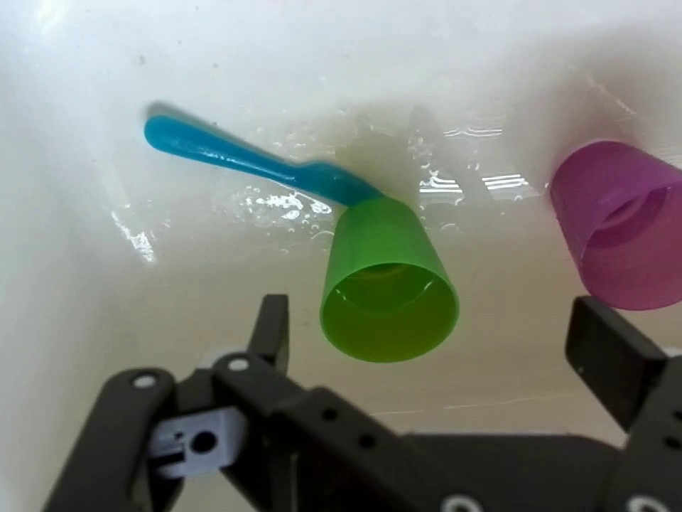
how far is the spot at [484, 419] from the blue utensil seen at [225, 153] in real life
Answer in a sentence. Measured point to point, the blue utensil seen at [225, 153] and the spot at [484, 419] are 31.1 centimeters apart.
Depth of the spot at [155, 122] from the viewer? Answer in a sentence. From the viewpoint of this photo, the spot at [155, 122] is 30.5 centimeters away.
the camera and the blue utensil seen at [225, 153] less than 10 centimeters apart? Return a boolean. false
How far is the spot at [634, 77] from the spot at [155, 122]? Answer in a sentence. The actual distance between the spot at [634, 77] and the spot at [155, 122] is close to 27.5 centimeters.
How far do you reckon the spot at [308, 340] is from the spot at [339, 433]? Answer in a sentence. The 3D distance between the spot at [308, 340] and the spot at [339, 433] comes to 32.4 centimeters.
More than 40 centimeters between the camera and the spot at [585, 210]? Return a boolean. false
